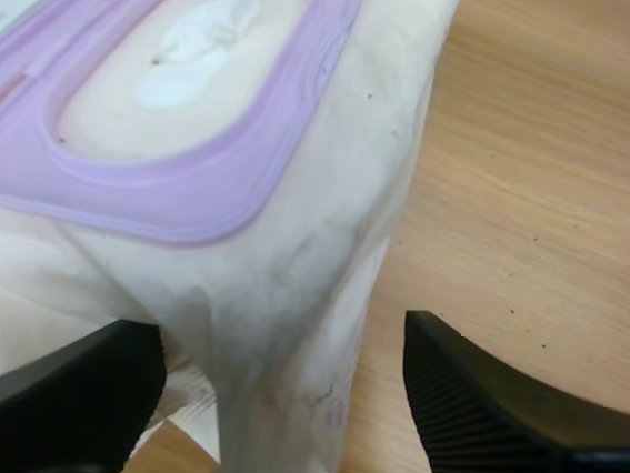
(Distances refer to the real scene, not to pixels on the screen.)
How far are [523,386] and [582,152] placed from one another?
17.6 centimetres

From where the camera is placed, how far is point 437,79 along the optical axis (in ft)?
0.705

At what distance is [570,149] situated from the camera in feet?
0.666

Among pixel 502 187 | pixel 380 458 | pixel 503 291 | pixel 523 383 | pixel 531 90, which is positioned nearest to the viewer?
pixel 523 383

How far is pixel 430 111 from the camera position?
0.675 feet

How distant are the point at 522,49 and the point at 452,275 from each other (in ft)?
0.467

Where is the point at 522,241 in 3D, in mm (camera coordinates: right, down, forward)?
(88, 2, 180)

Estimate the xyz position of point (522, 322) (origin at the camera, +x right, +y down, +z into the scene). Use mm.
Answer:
(81, 34, 165)

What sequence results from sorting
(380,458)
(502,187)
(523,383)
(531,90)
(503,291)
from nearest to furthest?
1. (523,383)
2. (380,458)
3. (503,291)
4. (502,187)
5. (531,90)

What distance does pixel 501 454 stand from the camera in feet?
0.196

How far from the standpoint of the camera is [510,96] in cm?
21.5

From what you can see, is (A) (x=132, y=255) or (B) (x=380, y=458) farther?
(B) (x=380, y=458)

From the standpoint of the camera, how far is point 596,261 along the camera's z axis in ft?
0.585

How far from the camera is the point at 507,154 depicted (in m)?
0.199

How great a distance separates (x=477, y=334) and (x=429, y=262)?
33 mm

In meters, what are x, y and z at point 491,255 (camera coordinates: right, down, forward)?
(0.073, 0.008, 0.176)

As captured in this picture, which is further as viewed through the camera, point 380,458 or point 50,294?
point 380,458

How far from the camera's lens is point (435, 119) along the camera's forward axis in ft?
0.670

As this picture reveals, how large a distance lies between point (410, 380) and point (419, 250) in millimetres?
75

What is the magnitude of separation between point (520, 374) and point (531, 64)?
0.206 meters

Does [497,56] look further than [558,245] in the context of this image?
Yes

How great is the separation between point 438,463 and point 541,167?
157 mm

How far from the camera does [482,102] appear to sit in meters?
0.211
